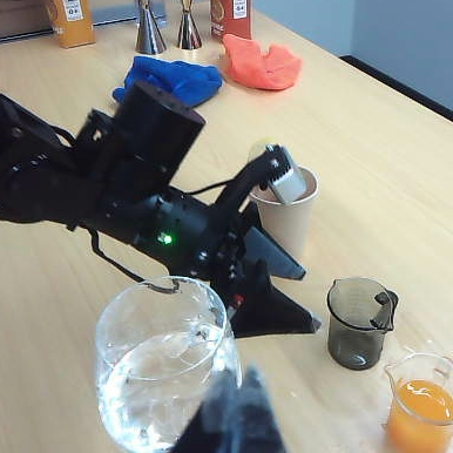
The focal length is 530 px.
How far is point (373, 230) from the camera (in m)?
0.633
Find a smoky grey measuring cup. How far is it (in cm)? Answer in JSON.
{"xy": [360, 305], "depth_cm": 47.9}
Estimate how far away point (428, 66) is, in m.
2.436
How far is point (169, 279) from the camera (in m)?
0.288
